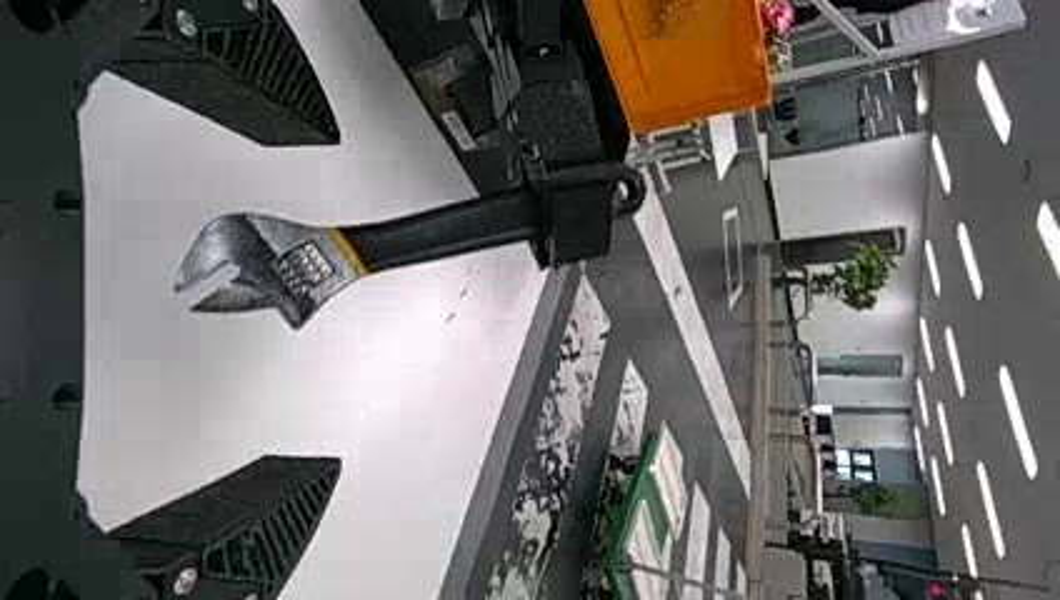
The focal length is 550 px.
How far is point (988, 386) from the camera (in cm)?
670.2
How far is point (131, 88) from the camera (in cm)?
33.5
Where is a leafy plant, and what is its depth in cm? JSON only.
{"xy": [856, 281], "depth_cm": 792.6}
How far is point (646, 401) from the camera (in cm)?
335.9
